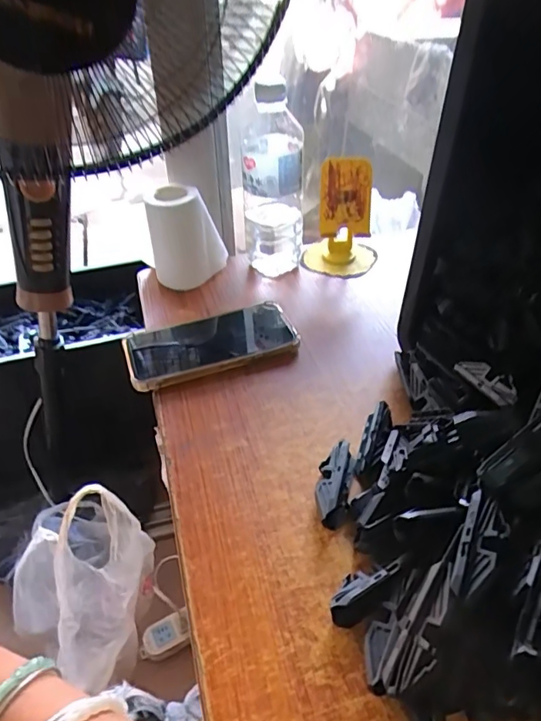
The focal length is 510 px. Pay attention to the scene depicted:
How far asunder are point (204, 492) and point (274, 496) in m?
0.054

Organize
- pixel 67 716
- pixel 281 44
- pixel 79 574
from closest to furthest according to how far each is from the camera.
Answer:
1. pixel 67 716
2. pixel 79 574
3. pixel 281 44

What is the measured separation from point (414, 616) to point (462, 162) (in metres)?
0.318

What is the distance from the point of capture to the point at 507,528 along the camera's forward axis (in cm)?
29.8

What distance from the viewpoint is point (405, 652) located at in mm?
271

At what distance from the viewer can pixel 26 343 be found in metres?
1.122

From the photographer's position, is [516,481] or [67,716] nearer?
[67,716]

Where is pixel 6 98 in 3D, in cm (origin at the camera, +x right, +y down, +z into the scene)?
(-24.1, -24.0, 47.0)

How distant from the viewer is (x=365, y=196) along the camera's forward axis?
2.003 feet

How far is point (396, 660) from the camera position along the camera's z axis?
27.1cm

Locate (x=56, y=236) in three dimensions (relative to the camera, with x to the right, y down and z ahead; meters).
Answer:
(-0.264, -0.153, 0.634)

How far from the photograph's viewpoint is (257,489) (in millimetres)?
401

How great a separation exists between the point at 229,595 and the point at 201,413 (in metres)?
0.171

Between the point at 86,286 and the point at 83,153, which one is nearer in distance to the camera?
the point at 83,153

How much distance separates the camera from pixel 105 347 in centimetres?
92.4

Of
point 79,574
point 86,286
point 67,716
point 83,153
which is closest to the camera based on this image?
point 67,716

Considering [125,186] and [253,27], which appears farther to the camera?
[125,186]

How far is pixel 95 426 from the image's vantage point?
3.400 feet

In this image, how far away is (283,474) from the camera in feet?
1.350

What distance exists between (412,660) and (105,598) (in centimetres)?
52.0

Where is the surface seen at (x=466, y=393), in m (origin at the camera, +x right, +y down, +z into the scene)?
(0.154, 0.026, 0.404)

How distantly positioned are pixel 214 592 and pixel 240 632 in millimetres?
30

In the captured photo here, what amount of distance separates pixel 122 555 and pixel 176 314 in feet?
1.124
